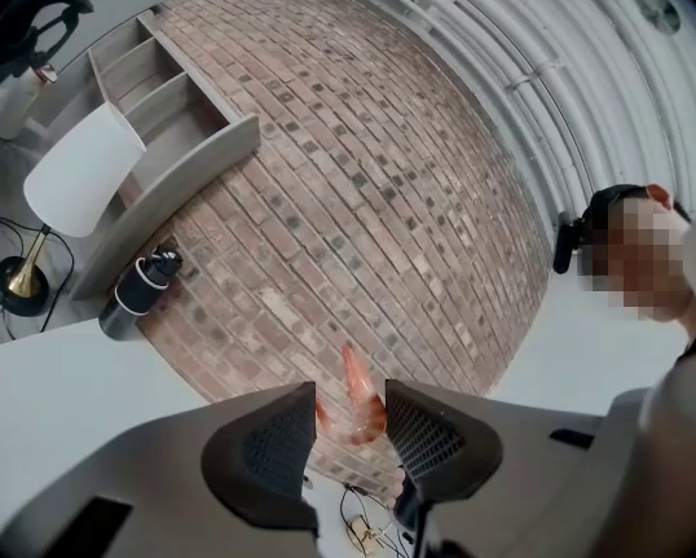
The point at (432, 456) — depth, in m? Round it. 0.06 m.
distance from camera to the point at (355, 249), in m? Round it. 0.54 m.
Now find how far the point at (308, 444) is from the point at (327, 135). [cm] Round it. 68 cm.
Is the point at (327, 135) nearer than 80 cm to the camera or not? Yes.
